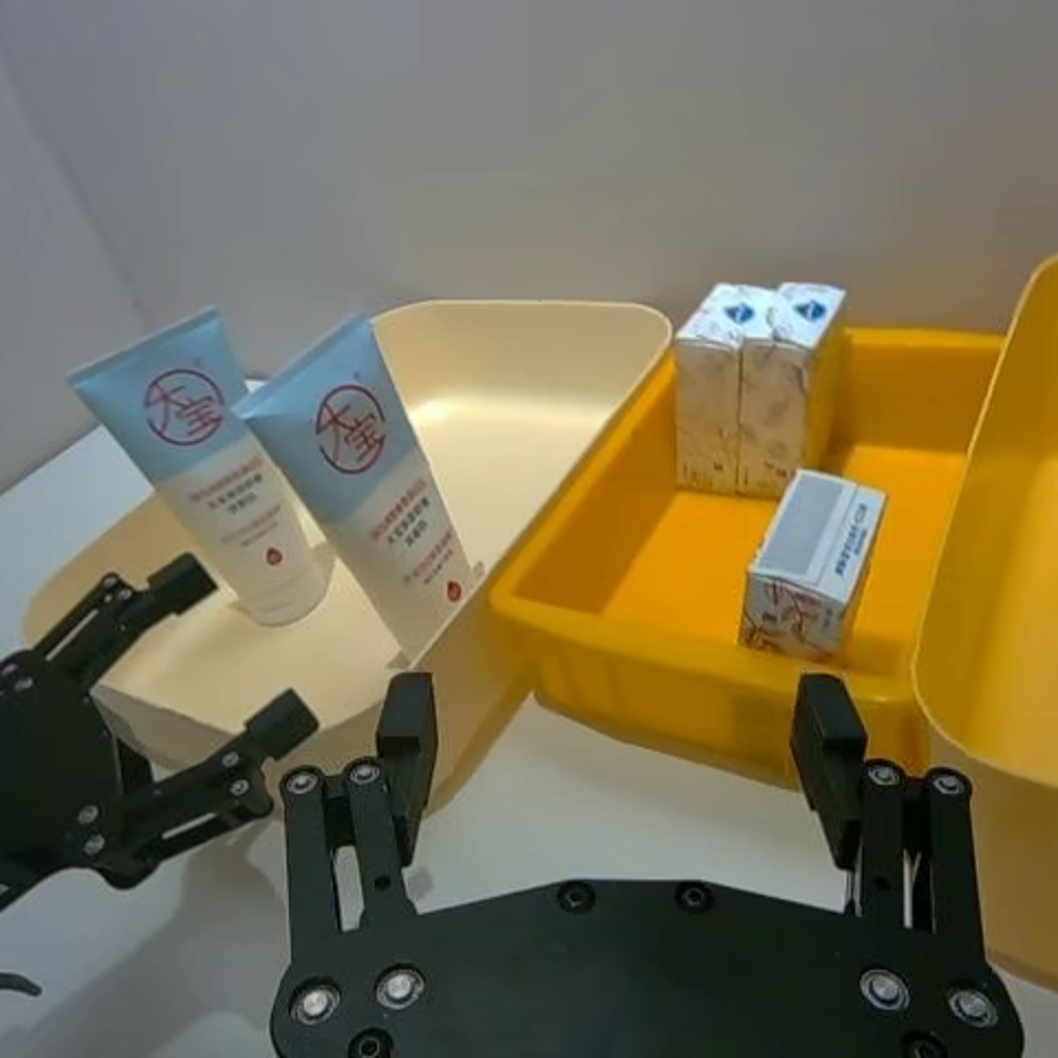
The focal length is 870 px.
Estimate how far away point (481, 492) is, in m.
0.56
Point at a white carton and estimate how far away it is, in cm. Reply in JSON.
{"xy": [807, 571], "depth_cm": 29.1}
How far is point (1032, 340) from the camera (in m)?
0.38
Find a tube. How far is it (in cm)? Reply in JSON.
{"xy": [166, 391], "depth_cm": 42.3}
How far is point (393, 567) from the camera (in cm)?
38.8
